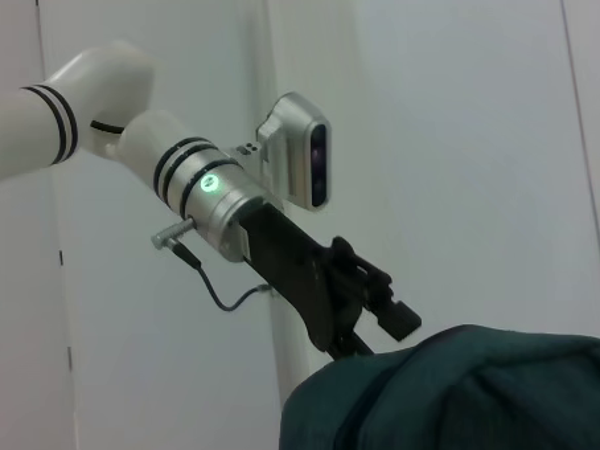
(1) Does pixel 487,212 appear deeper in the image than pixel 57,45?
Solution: No.
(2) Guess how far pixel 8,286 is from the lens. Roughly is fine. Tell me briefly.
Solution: It's roughly 119 cm from the lens.
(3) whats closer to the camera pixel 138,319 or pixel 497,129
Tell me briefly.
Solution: Pixel 497,129, by the look of it.
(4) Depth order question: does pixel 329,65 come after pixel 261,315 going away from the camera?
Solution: No.
